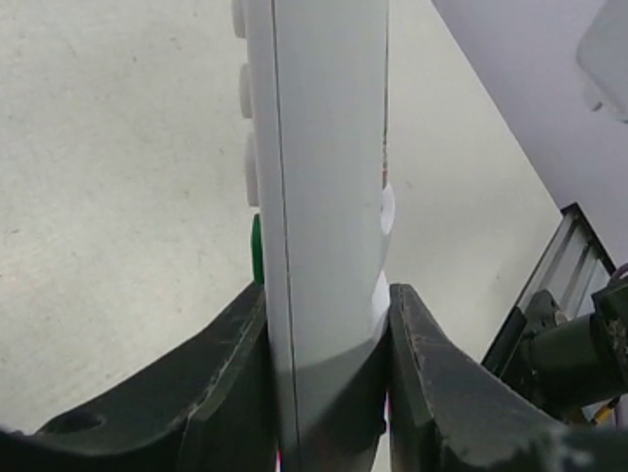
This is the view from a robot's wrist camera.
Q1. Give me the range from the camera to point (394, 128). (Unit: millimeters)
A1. Approximately 531 mm.

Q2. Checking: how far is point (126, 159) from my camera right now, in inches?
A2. Approximately 12.7 in.

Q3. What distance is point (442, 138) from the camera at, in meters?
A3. Approximately 0.589 m.

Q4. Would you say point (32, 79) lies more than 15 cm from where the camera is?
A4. Yes.

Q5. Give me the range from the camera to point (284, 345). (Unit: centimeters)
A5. Approximately 10.8 cm.

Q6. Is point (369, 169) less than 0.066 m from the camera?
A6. No.

